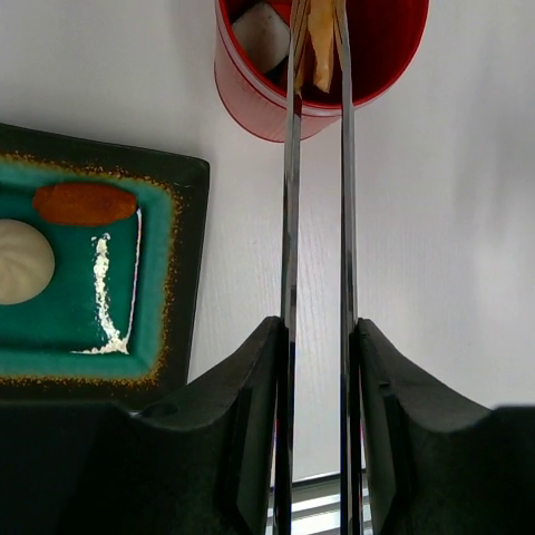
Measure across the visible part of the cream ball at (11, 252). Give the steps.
Real size ≈ 5.9 cm
Edges: (11, 220), (11, 304)
Size in pixels = 304 − 220 = 84 px
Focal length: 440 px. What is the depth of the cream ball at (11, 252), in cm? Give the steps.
Depth = focal length × real size / size in pixels = 440 × 5.9 / 84 = 30.9 cm
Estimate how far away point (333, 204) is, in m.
0.378
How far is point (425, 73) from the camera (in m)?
0.379
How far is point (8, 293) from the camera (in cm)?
29.5
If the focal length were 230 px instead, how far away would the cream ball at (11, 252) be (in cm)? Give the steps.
Depth = focal length × real size / size in pixels = 230 × 5.9 / 84 = 16.2 cm
